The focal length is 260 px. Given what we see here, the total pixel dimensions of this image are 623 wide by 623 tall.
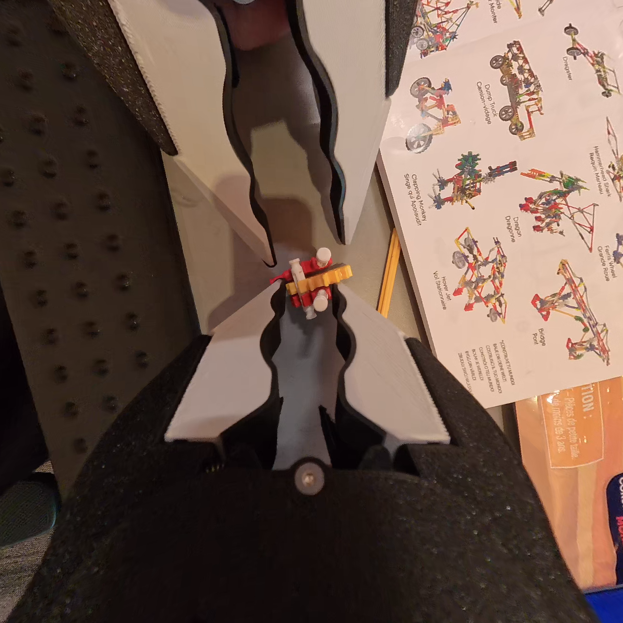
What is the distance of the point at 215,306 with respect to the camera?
16.2 centimetres

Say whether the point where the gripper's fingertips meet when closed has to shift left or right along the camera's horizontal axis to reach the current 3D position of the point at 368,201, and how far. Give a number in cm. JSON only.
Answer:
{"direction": "right", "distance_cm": 3.3}

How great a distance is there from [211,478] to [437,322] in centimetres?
13.2

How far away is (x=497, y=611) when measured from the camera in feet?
0.122

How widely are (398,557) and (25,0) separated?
0.265 metres

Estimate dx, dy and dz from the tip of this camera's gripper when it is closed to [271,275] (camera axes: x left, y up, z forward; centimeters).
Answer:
(2.5, 0.7, 0.7)

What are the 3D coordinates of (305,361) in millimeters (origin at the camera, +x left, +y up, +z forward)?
(4, -31, 163)

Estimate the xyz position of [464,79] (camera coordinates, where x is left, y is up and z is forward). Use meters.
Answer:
(-0.079, 0.119, 0.134)

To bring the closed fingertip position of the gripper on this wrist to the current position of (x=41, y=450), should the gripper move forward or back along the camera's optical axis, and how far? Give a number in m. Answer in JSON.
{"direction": "forward", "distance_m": 0.048}

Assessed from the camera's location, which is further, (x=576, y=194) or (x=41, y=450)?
(x=41, y=450)

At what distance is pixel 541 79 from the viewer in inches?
5.26

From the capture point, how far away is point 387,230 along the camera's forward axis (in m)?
0.156

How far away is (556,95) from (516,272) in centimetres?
9.1

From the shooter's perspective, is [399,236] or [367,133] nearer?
[367,133]

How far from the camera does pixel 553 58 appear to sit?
5.24 inches

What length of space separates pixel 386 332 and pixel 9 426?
25.2 cm

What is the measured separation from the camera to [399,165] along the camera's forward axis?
139mm

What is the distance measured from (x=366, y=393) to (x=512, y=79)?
177mm

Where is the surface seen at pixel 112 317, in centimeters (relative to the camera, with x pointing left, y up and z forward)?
(10.9, -0.3, 14.4)

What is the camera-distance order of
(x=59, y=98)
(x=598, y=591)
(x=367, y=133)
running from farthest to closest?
(x=598, y=591) > (x=59, y=98) > (x=367, y=133)

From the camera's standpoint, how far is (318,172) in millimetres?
154

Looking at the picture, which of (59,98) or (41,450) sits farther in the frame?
(41,450)

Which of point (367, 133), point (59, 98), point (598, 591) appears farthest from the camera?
point (598, 591)

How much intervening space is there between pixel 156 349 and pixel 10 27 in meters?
0.177

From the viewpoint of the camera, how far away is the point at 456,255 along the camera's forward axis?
141mm

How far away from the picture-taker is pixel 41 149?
136 millimetres

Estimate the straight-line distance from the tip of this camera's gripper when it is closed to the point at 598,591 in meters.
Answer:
0.274
